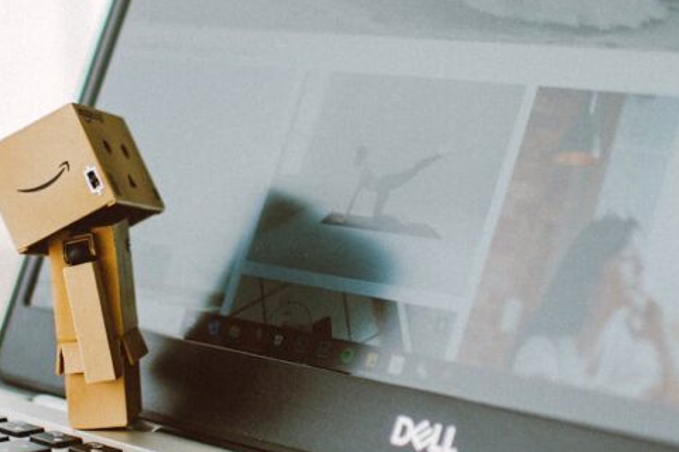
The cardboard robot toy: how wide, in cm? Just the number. 4.0
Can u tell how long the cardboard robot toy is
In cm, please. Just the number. 8.6
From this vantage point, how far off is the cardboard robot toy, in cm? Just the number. 53.2
